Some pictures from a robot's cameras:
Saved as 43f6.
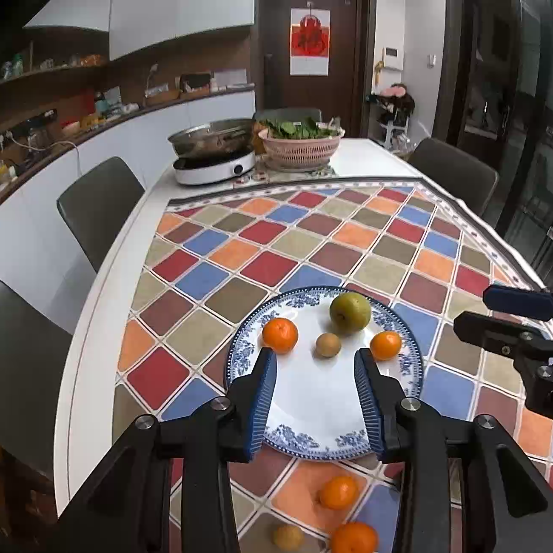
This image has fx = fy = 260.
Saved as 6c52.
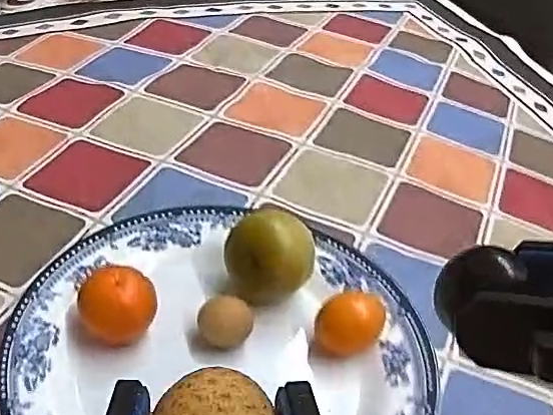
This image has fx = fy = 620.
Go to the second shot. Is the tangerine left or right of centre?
Left
